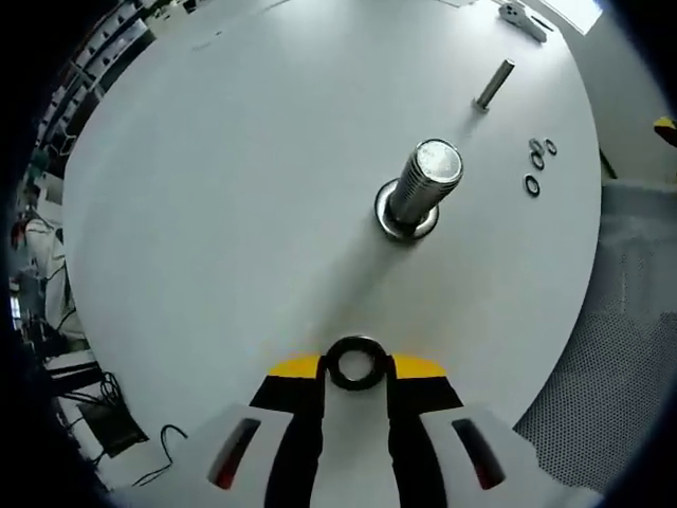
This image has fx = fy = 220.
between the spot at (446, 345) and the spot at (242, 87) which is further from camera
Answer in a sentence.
The spot at (242, 87) is the more distant one.
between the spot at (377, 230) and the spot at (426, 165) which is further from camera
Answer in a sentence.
The spot at (377, 230) is the more distant one.
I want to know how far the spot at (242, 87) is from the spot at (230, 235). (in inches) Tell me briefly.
Close to 5.9 inches.
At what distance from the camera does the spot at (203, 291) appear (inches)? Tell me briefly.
Estimated at 5.1 inches.
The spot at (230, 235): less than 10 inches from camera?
Yes
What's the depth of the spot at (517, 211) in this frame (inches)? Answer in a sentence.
I'd say 5.2 inches.
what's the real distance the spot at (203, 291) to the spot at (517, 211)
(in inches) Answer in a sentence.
I get 9.3 inches.
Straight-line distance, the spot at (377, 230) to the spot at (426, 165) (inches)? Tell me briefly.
Roughly 2.7 inches.
